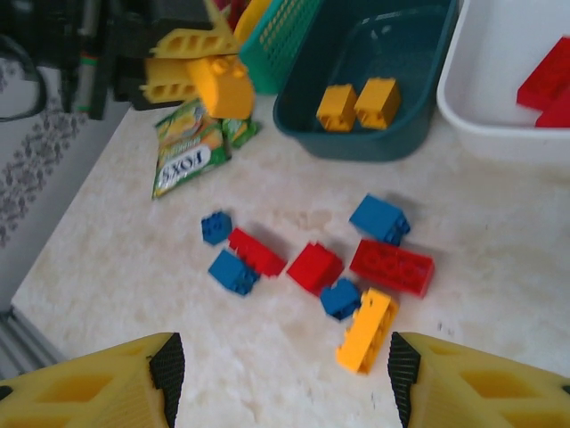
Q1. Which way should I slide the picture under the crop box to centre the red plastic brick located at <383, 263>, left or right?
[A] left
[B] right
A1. A

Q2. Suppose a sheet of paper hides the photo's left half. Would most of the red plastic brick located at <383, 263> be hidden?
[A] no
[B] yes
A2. A

